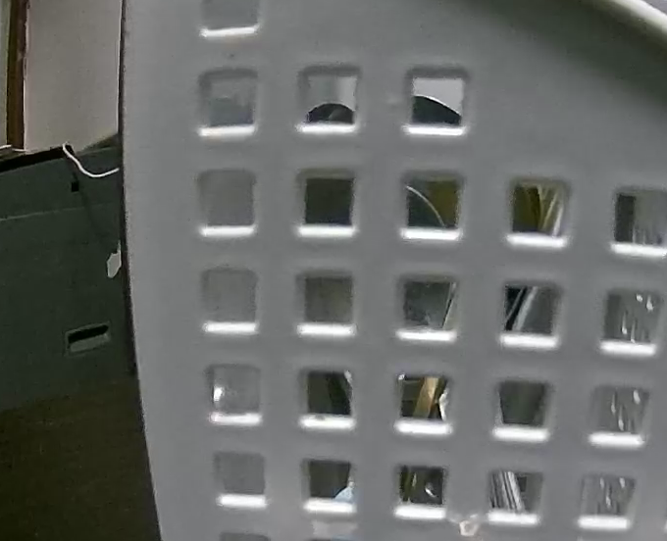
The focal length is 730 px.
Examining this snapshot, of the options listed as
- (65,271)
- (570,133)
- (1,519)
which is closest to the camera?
(570,133)

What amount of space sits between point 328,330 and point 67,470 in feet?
0.91

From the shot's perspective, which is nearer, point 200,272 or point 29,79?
point 200,272

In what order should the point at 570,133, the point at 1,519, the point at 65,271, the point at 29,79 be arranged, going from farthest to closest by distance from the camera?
the point at 29,79 > the point at 65,271 > the point at 1,519 > the point at 570,133

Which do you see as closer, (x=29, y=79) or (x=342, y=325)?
(x=342, y=325)

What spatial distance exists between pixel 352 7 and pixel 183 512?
0.06 m

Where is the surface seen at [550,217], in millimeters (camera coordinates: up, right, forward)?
(6, 23, 77)

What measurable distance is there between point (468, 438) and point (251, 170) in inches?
1.53

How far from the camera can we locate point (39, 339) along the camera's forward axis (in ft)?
3.39

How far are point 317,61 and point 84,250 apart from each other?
1068mm

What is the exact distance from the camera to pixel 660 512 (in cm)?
7.9

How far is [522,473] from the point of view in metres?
0.08

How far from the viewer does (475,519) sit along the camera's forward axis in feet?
0.27

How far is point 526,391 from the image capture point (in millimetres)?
82

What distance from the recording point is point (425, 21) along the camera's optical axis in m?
0.07

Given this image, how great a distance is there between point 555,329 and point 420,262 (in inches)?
0.65

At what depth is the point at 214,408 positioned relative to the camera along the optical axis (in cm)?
8.6

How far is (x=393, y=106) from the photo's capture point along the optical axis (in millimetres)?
76

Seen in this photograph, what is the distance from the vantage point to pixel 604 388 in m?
0.08

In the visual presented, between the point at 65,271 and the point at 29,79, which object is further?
the point at 29,79

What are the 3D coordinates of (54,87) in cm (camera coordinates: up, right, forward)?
(42.3, -60.9, 150.8)

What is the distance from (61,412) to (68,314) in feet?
2.35

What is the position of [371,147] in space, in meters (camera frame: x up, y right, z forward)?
(0.013, 0.004, 0.078)
